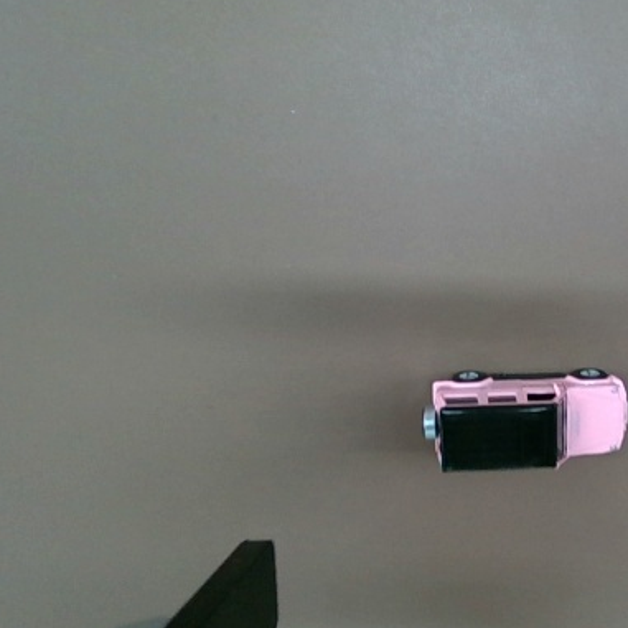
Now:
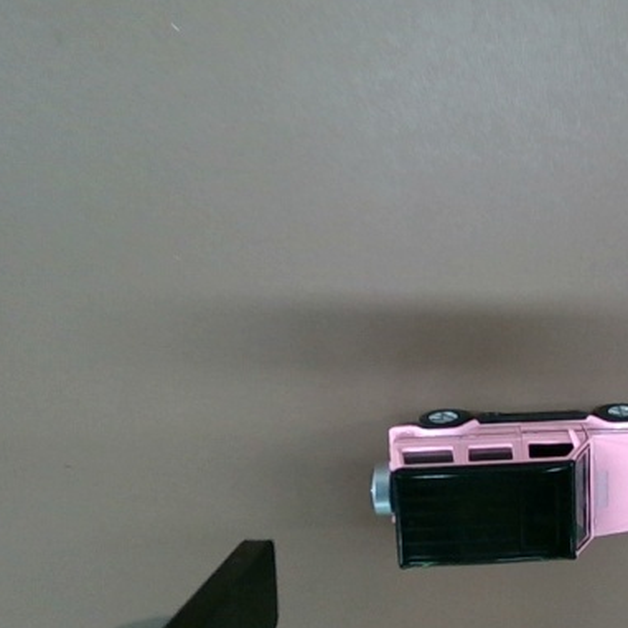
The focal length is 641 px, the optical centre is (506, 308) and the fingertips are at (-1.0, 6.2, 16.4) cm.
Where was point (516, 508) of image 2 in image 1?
[518, 435]
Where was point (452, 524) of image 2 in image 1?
[477, 444]
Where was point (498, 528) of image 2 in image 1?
[507, 447]
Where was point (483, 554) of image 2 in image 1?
[497, 464]
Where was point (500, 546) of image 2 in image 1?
[508, 458]
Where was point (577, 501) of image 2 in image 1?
[558, 432]
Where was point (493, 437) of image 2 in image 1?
[503, 388]
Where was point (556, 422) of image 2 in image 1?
[545, 379]
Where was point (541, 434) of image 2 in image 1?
[535, 387]
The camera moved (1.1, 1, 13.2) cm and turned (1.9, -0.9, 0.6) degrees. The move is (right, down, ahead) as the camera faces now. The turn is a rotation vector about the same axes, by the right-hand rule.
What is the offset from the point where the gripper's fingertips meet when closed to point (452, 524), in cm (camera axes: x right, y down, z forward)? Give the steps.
Same point in image 1: (477, 444)
Lens distortion: small
Corrected for the turn = (477, 444) rotated by (-1.9, 0.9, -0.6) degrees = (488, 467)
Shift in y = 467 - 524 = -57 px
Pixels from centre = 467 - 308 = 159 px
Depth = (focal length × move down - pixels from centre × move ahead) / shift = (641 × 1 - 159 × 13.2) / (-57) = (641 - 2098.8) / (-57) = -1457.8 / (-57) = 25.6 cm
Right of the camera = (x - centre x) × depth / focal length = (452 - 506) × 25.6 / 641 = -2.2 cm
Down from the camera = (y - centre y) × depth / focal length = (524 - 308) × 25.6 / 641 = 8.6 cm
From the fingertips = (right, down, depth) - fingertips = (-2.2, 8.6, 25.6) - (-1.0, 6.2, 16.4) = (-1.2, 2.4, 9.2) cm
Between the fingers? no
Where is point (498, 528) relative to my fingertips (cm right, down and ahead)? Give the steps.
Same point in image 1: (507, 447)
Lens distortion: small
Corrected for the turn = (507, 447) rotated by (-1.9, 0.9, -0.6) degrees = (519, 469)
Shift in y = 469 - 528 = -59 px
Pixels from centre = 469 - 308 = 161 px
Depth = (focal length × move down - pixels from centre × move ahead) / shift = (641 × 1 - 161 × 13.2) / (-59) = (641 - 2125.2) / (-59) = -1484.2 / (-59) = 25.2 cm
Right of the camera = (x - centre x) × depth / focal length = (498 - 506) × 25.2 / 641 = -0.3 cm
Down from the camera = (y - centre y) × depth / focal length = (528 - 308) × 25.2 / 641 = 8.6 cm
From the fingertips = (right, down, depth) - fingertips = (-0.3, 8.6, 25.2) - (-1.0, 6.2, 16.4) = (0.7, 2.4, 8.8) cm
Between the fingers? no
